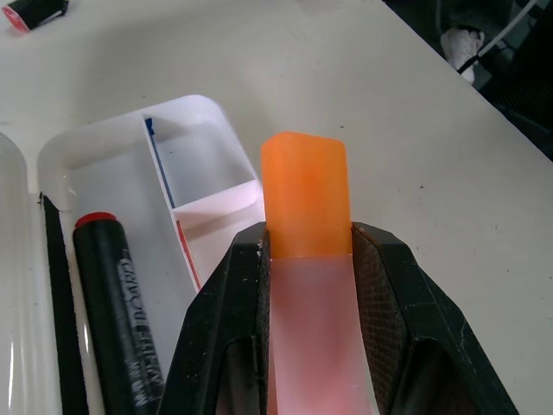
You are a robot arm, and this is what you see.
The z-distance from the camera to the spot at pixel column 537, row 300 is 130 mm.
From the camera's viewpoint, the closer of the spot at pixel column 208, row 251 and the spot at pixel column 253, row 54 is the spot at pixel column 208, row 251.
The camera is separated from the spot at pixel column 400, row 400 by 64 mm.
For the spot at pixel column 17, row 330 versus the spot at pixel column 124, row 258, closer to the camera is the spot at pixel column 17, row 330.
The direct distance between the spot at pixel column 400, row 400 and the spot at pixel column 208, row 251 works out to 90 mm.
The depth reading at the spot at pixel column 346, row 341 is 94 mm.
